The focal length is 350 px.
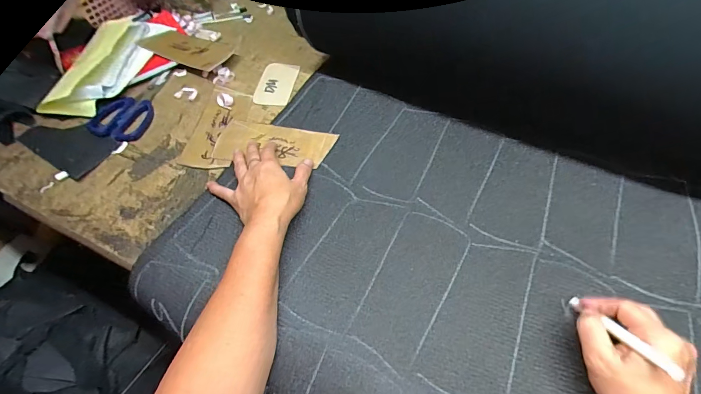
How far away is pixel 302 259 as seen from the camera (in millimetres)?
384

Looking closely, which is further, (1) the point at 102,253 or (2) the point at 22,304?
(2) the point at 22,304

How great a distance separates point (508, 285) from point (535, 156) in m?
0.189

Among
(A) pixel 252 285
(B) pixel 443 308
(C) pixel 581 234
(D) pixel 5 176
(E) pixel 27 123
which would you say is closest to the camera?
(A) pixel 252 285

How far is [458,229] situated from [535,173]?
0.442ft

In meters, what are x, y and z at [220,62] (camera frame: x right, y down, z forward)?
(-0.213, -0.221, 0.567)

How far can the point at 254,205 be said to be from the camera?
383mm

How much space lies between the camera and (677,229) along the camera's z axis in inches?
14.99

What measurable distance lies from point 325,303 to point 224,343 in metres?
0.104

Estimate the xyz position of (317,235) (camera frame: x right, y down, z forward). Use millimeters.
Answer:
(-38, 45, 400)

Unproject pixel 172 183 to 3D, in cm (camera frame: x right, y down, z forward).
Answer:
(-23.0, -1.7, 44.7)

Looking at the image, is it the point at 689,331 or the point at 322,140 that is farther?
the point at 322,140

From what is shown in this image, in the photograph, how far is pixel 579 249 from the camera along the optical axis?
37.5 centimetres

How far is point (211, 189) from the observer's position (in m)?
0.433

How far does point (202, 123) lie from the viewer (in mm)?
507

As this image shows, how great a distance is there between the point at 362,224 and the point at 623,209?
0.304 meters

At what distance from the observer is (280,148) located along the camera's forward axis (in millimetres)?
472

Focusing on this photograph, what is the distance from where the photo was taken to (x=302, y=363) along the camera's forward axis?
32.6 cm

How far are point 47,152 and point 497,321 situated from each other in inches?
24.52

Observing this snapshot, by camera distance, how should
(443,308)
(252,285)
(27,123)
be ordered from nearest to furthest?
(252,285)
(443,308)
(27,123)

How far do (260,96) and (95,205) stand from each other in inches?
10.44

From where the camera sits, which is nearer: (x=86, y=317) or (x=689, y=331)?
(x=689, y=331)

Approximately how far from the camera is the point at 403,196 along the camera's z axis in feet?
1.401
